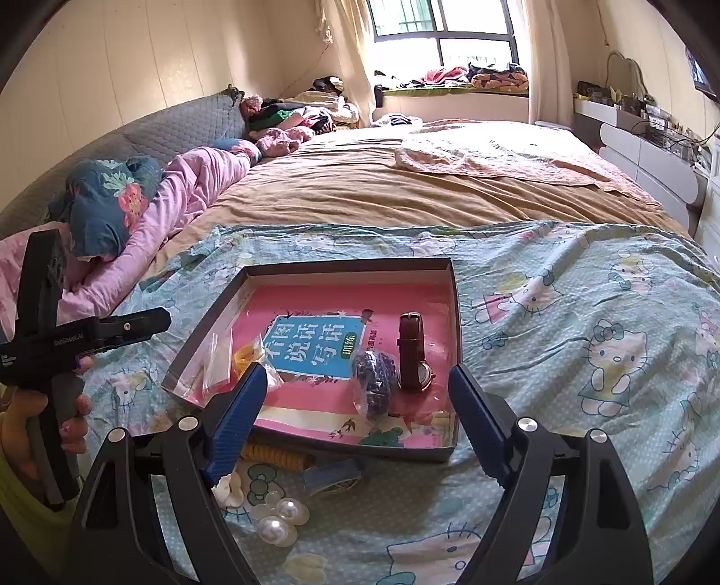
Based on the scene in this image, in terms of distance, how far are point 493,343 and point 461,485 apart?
0.462 ft

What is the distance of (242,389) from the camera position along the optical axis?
0.101 meters

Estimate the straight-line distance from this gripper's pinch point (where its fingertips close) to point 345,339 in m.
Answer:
0.168

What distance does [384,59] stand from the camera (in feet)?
7.112

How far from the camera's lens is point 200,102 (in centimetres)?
138.1

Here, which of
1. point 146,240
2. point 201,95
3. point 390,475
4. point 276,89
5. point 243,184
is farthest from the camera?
point 276,89

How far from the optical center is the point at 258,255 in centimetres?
49.9

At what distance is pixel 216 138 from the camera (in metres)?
1.483

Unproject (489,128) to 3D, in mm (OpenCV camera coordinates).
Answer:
(636, -806, 1036)

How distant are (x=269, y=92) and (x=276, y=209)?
236.0cm

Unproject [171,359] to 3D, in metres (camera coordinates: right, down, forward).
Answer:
(-0.268, 0.091, 0.324)

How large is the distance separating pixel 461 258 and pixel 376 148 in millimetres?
820

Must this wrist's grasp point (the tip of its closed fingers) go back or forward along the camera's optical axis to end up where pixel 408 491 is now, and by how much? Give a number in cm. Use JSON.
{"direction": "forward", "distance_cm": 4.1}

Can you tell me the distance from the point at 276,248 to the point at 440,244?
0.983 feet

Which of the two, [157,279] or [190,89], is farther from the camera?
[190,89]

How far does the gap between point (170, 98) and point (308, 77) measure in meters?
1.432

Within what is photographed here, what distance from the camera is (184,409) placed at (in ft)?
0.810

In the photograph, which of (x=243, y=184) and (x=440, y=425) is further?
(x=243, y=184)

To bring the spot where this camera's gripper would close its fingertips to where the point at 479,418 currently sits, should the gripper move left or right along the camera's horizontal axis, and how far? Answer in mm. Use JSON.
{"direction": "right", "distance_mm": 44}

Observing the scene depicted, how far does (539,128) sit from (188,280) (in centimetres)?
167.8

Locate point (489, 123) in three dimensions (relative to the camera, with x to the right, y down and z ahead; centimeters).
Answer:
(71.2, -93.1, 114.6)

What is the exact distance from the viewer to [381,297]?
1.118 feet

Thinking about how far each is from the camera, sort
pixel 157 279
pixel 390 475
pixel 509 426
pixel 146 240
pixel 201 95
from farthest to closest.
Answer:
pixel 201 95, pixel 146 240, pixel 157 279, pixel 390 475, pixel 509 426

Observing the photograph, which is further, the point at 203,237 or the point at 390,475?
the point at 203,237

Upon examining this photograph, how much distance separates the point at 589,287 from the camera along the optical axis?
0.861 ft

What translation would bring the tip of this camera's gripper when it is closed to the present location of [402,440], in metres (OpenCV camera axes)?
(0.036, 0.082, 0.074)

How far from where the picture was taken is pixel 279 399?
0.255m
